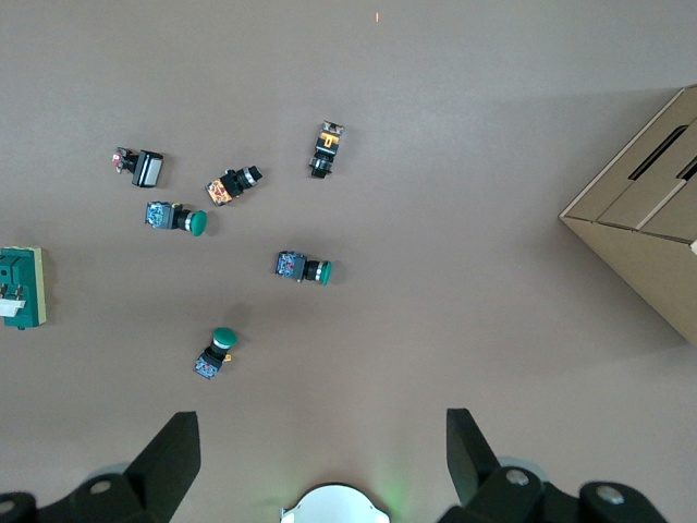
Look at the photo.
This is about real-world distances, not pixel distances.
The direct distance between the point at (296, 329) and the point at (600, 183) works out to 49 centimetres.
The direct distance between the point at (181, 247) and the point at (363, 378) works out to 35 centimetres.
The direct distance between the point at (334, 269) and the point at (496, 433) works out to 39 centimetres.
